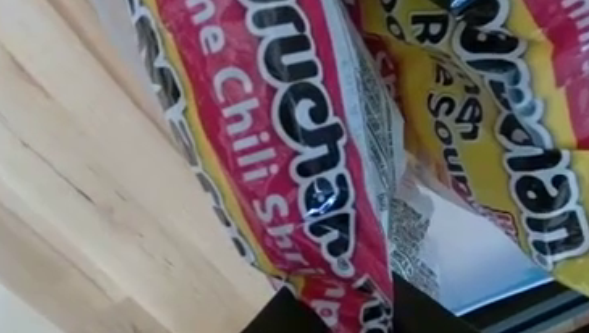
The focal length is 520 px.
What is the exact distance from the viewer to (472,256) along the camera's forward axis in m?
0.243

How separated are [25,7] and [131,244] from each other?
110 millimetres

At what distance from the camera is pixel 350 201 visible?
0.071 meters

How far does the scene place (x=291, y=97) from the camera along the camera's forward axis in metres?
0.067

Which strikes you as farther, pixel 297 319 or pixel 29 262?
pixel 29 262

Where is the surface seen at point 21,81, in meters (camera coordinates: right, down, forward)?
(-0.105, -0.032, 0.203)

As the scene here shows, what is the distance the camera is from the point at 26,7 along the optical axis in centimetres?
19.0

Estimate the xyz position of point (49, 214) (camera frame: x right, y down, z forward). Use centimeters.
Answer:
(-11.0, 2.1, 23.4)

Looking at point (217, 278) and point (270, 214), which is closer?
point (270, 214)

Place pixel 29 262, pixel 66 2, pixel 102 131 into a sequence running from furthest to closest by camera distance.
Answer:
pixel 29 262 → pixel 102 131 → pixel 66 2

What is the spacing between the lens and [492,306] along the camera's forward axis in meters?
0.259

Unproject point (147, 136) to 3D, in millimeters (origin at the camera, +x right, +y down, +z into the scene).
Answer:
(-61, -12, 218)

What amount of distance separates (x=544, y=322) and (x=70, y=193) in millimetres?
240

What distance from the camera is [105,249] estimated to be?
0.245 m

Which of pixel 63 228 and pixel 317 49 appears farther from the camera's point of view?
pixel 63 228

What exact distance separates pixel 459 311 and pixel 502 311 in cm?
2.2

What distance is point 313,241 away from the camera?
0.235 ft

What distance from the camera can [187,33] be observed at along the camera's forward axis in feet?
0.214

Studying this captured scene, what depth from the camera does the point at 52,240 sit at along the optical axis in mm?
241

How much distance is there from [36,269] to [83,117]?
0.287 ft

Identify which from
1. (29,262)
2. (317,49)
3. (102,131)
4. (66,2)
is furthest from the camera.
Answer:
(29,262)

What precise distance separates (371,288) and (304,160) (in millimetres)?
21
